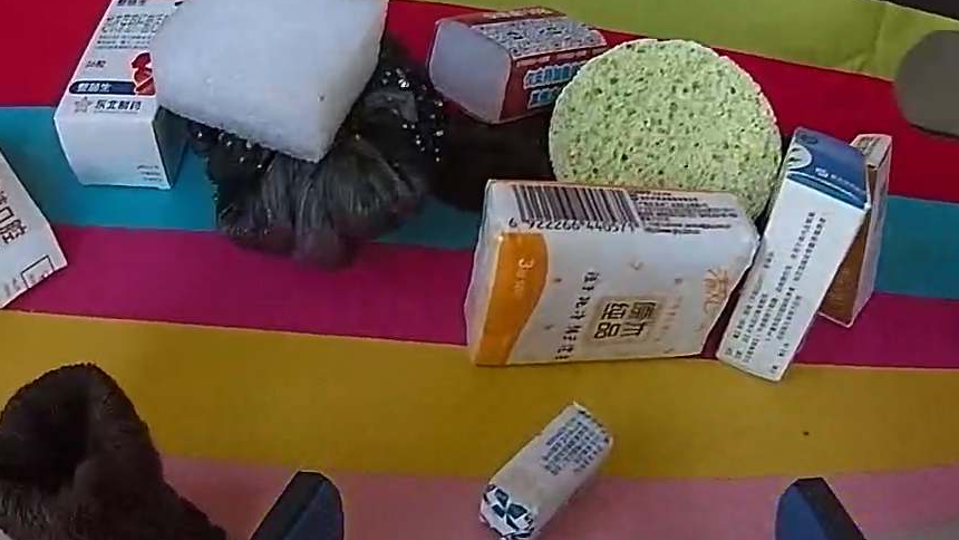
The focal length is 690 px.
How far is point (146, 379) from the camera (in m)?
0.16
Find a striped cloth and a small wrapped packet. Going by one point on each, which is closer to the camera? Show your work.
Striped cloth: pixel (368, 379), depth ≈ 18.1 cm
Small wrapped packet: pixel (546, 476), depth ≈ 14.9 cm
Compare the depths: 14.9 < 18.1
Closer: small wrapped packet
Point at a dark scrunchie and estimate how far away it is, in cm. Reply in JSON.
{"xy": [323, 190], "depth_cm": 18.6}
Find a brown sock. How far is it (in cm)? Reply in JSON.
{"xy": [89, 513], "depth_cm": 9.2}
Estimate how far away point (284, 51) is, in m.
0.16
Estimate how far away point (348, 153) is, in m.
0.19
